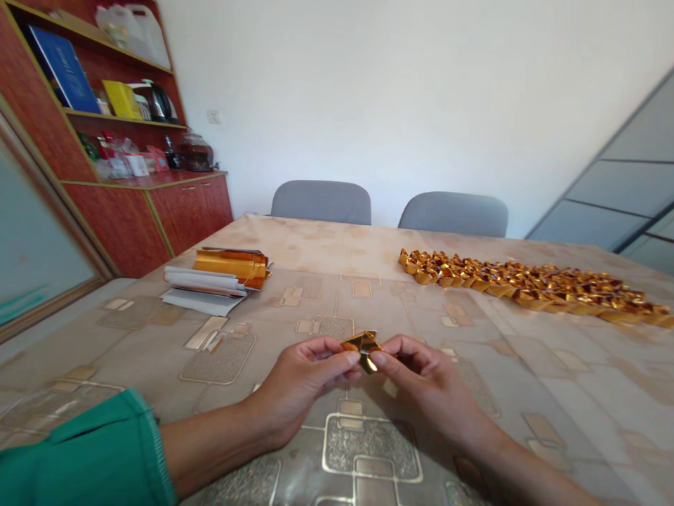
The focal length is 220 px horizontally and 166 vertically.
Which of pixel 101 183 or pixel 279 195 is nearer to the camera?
pixel 279 195

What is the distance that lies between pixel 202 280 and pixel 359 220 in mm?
654

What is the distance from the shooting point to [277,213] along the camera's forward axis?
2.734ft

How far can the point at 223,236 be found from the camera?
0.614 metres

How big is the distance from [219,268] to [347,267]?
27.2cm

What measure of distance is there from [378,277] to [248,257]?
0.285 m

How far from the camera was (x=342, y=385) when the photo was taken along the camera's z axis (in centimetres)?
26.3

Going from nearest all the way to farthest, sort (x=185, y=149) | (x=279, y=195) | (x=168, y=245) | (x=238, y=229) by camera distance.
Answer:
1. (x=238, y=229)
2. (x=279, y=195)
3. (x=168, y=245)
4. (x=185, y=149)

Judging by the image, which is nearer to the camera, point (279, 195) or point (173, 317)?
point (173, 317)

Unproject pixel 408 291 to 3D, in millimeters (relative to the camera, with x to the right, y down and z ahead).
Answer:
(146, 105, 462)

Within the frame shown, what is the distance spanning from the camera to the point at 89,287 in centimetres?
129.8

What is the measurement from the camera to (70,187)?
1.017 meters

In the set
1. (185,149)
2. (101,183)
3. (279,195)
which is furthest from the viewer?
(185,149)

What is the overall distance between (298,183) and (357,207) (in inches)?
10.07

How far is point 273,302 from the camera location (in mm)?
386

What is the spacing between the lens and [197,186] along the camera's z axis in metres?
1.320

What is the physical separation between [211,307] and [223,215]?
1668 millimetres

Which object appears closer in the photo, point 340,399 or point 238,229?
point 340,399

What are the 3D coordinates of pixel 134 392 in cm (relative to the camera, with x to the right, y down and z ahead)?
(-20.7, 18.9, 22.1)

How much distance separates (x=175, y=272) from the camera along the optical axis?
1.164ft

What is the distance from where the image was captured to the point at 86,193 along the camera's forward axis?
1029 millimetres

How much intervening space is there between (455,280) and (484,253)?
0.280 metres

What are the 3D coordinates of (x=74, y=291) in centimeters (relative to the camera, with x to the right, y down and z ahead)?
(-155.1, 29.7, 125.1)
